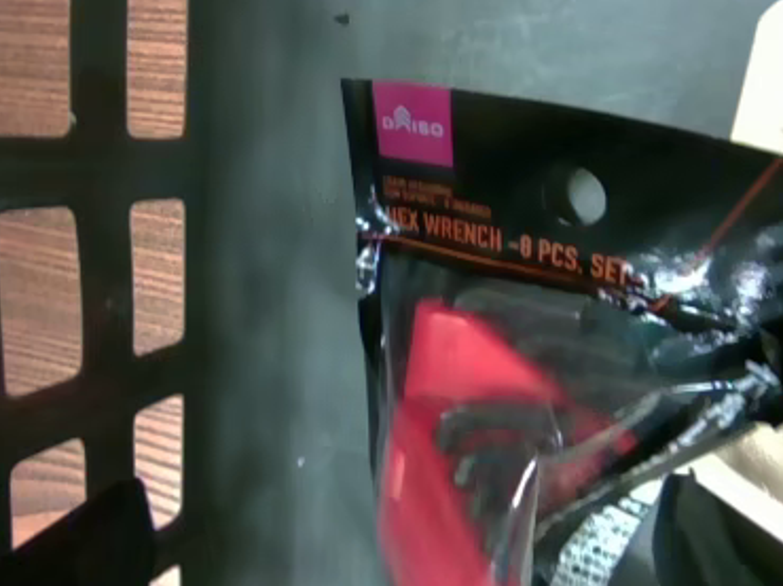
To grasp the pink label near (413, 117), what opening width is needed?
1.2 cm.
